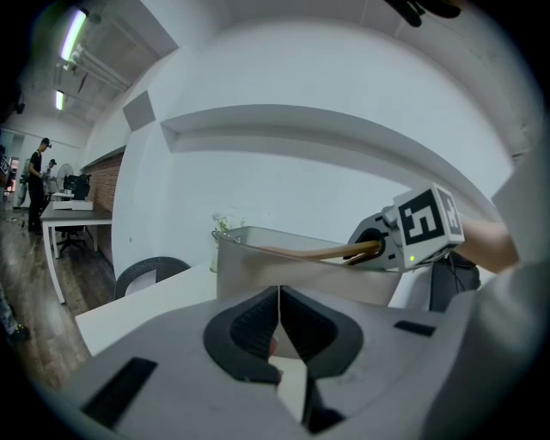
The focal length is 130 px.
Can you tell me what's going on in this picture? A fisheye view from a gripper shows a white room where another gripper with a black-and-white marker reaches over a grey bin on a white table, with people standing in the background at left.
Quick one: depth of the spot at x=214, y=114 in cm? approx. 50 cm
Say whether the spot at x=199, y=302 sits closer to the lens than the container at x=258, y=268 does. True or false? false
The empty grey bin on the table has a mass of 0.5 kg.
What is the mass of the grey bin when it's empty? The empty grey bin has a mass of 0.5 kg.
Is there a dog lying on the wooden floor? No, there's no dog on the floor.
